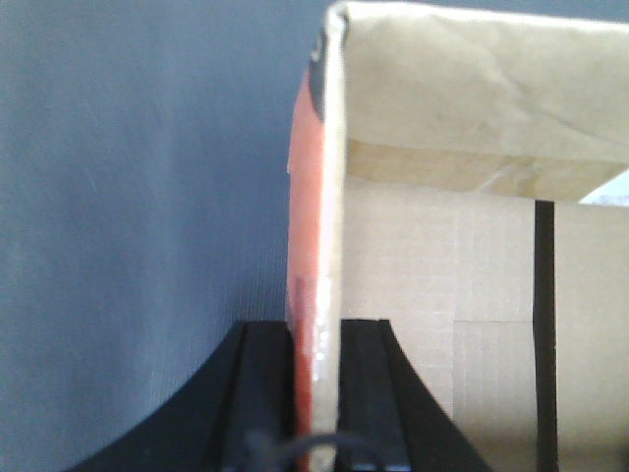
Operator: Camera distance of the open cardboard box at (334, 147) (centimetres)? Answer in JSON.
Robot: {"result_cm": 9.5}
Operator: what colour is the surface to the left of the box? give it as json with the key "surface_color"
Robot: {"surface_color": "dark blue-grey"}
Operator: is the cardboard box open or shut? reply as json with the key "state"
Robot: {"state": "open"}
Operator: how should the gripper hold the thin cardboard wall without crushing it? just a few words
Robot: pinch it gently from both sides
